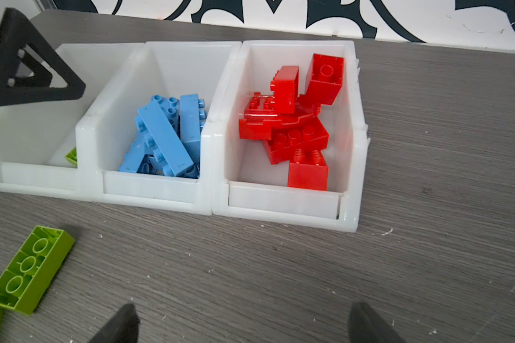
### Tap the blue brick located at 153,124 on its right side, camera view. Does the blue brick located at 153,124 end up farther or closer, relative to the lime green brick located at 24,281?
Closer.

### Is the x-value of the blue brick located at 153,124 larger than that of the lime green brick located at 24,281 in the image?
Yes.

